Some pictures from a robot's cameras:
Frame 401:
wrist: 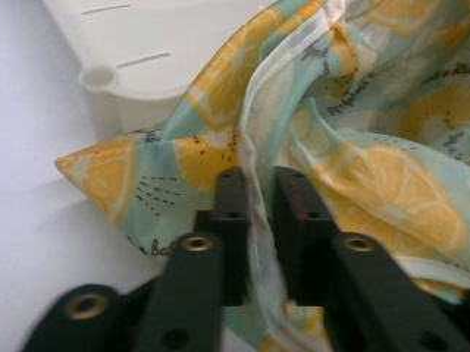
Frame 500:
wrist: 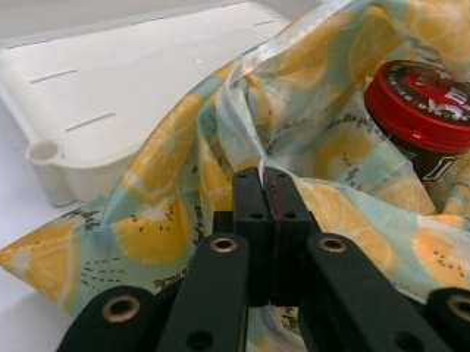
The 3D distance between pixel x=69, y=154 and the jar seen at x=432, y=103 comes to 21 centimetres.
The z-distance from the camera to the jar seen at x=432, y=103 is 16 centimetres.
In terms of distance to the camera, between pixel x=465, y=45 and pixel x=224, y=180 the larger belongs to pixel x=465, y=45.
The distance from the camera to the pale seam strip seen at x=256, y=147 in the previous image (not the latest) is 10 centimetres.
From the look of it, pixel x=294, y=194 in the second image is 9 centimetres from the camera.
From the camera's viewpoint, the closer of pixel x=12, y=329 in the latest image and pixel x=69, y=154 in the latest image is pixel x=12, y=329 in the latest image.
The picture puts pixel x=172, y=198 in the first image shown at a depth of 10 centimetres.
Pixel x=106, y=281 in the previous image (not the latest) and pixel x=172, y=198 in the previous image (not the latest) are 5 centimetres apart.
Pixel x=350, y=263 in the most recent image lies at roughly 7 centimetres from the camera.
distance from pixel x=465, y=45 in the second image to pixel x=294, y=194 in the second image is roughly 13 centimetres
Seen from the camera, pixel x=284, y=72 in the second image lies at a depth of 15 centimetres.
